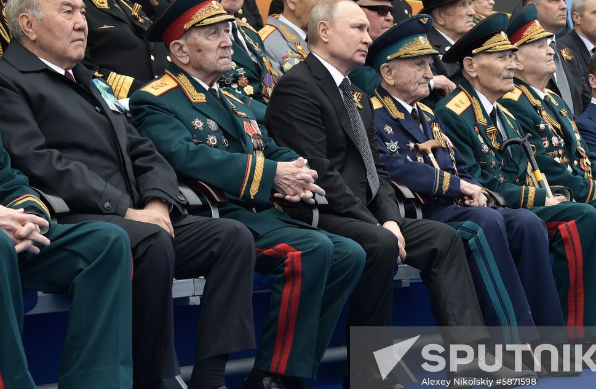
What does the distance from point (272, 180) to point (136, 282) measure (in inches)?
29.2

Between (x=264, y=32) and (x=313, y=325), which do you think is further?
(x=264, y=32)

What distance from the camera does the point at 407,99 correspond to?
14.9 feet

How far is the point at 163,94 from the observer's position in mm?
3664

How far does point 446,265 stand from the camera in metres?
3.92

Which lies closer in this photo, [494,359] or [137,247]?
[137,247]

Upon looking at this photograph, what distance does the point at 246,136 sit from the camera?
12.3 ft

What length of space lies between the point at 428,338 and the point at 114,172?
5.52 ft

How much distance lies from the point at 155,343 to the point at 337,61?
1.63 m

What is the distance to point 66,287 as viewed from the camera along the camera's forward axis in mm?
2870

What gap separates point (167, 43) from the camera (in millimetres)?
3832

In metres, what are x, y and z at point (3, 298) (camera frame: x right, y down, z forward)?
(-0.70, 0.25, 2.59)

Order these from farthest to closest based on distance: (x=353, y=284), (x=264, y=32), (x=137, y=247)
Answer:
(x=264, y=32) > (x=353, y=284) > (x=137, y=247)

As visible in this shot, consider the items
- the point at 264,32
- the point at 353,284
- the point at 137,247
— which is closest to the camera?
the point at 137,247

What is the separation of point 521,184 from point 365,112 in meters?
0.90

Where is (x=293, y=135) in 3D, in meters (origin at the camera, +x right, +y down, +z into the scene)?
(-0.02, -0.22, 4.01)

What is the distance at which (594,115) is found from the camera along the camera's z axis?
5.51m

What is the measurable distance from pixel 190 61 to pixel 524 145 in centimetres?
171

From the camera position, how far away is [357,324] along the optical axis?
381cm

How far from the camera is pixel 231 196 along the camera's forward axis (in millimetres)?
3653

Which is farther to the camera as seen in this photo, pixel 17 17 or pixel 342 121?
pixel 342 121

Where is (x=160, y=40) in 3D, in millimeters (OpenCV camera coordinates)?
(-505, -566, 3949)

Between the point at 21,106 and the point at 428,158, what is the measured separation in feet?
5.95
